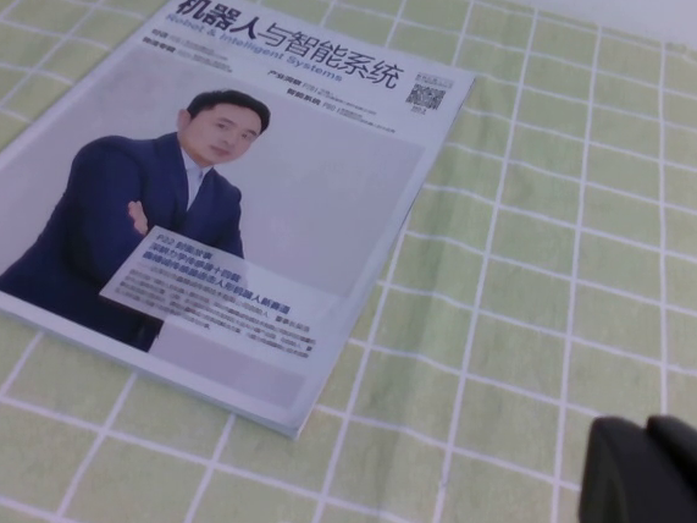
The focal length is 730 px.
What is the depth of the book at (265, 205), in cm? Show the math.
Actual size ≈ 21.9 cm
Edges: (45, 112), (388, 258)
Size in the image = √((388 − 45)² + (258 − 112)²) = 373 px
Depth = focal length × actual size / size in the image = 730 × 21.9 / 373 = 42.9 cm
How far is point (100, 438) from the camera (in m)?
0.315
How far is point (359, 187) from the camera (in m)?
0.429
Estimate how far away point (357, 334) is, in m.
0.365
